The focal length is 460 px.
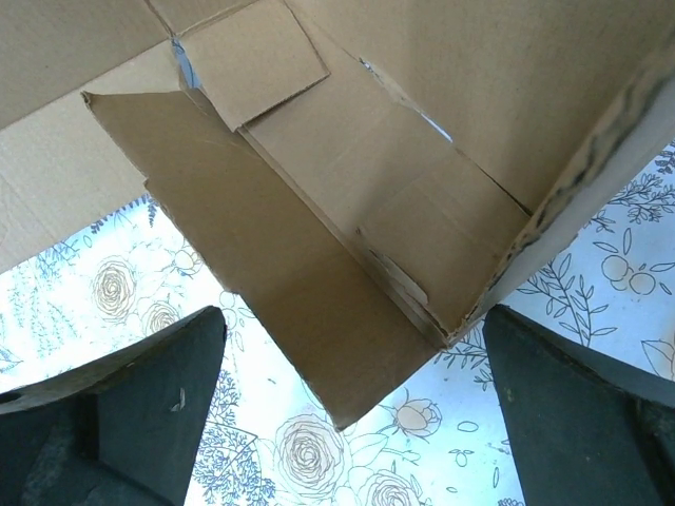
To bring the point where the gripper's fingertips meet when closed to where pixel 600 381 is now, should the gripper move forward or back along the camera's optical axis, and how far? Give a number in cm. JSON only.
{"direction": "back", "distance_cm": 6.9}

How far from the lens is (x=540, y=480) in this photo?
0.103m

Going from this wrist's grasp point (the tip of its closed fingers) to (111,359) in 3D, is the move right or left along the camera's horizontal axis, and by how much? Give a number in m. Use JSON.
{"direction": "left", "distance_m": 0.054}

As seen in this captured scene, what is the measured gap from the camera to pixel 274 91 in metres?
0.190

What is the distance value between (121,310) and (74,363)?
0.161 ft

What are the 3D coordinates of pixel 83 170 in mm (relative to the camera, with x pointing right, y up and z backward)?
(-125, 41, -229)

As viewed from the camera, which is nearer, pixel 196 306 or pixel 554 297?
pixel 554 297

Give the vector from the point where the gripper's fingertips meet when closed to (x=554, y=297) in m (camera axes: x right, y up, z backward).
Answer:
(0.078, 0.003, -0.023)

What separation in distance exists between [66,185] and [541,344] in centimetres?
22.8

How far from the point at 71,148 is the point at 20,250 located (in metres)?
0.073

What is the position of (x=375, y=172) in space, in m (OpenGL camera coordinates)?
(0.015, 0.031, -0.174)

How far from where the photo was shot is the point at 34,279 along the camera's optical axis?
0.292 metres

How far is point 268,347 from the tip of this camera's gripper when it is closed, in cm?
8.6

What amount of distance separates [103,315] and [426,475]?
19.7 centimetres

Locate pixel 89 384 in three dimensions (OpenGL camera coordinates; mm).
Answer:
(-45, -24, -84)

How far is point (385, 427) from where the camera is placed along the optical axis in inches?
7.74

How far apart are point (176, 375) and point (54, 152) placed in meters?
0.158

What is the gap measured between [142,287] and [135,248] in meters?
0.023

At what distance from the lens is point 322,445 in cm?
20.8

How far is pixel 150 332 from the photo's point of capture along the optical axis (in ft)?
0.827

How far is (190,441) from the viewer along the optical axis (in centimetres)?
11.9

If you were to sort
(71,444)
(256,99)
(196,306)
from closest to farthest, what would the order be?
(71,444) → (256,99) → (196,306)

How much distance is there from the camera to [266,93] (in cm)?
19.0

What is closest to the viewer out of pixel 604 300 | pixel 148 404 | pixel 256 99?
pixel 148 404

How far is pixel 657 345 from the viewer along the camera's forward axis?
158mm

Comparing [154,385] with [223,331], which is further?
[223,331]
